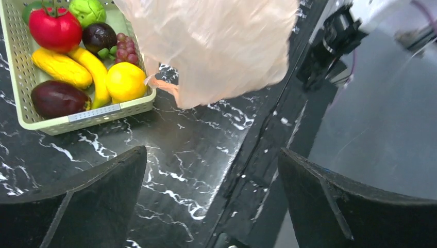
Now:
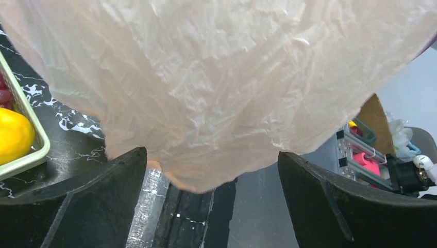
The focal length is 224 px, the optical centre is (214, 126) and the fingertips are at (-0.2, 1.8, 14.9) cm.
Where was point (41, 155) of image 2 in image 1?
[149, 99]
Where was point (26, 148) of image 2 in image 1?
[141, 92]
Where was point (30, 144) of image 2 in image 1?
[144, 91]
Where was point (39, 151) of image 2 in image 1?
[148, 96]
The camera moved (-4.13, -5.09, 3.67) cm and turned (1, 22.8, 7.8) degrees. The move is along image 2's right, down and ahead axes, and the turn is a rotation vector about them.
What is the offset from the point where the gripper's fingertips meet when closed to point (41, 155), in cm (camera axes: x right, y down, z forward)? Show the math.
Match in image 1: (149, 99)
Lens distortion: small
Corrected for the turn = (149, 99) rotated by (-1, -22.8, -7.8) degrees = (29, 115)
Parallax in y = 115 − 155 = -40 px
Pixels from centre = 115 − 126 = -11 px
Depth = (focal length × move down − pixels from centre × move ahead) ÷ parallax = (224 × (-5.09) − (-11) × 3.67) ÷ (-40) = (-1140.16 − (-40.37)) ÷ (-40) = -1099.79 ÷ (-40) = 27.5 cm
Right of the camera ≈ -21.6 cm
Down from the camera ≈ 3.6 cm
Offset = (right, down, depth) − fingertips = (-21.6, 3.6, 27.5) − (-0.2, 1.8, 14.9) = (-21.4, 1.8, 12.6) cm
Would closing now pinch that exact spot? no
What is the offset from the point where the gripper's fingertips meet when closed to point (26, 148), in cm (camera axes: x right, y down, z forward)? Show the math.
Match in image 1: (141, 92)
Lens distortion: small
Corrected for the turn = (141, 92) rotated by (-1, -22.8, -7.8) degrees = (16, 108)
Parallax in y = 108 − 148 = -40 px
Pixels from centre = 108 − 126 = -18 px
Depth = (focal length × move down − pixels from centre × move ahead) ÷ parallax = (224 × (-5.09) − (-18) × 3.67) ÷ (-40) = (-1140.16 − (-66.06)) ÷ (-40) = -1074.1 ÷ (-40) = 26.9 cm
Right of the camera ≈ -23.1 cm
Down from the camera ≈ 2.7 cm
Offset = (right, down, depth) − fingertips = (-23.1, 2.7, 26.9) − (-0.2, 1.8, 14.9) = (-22.9, 0.9, 12.0) cm
Would closing now pinch that exact spot? no
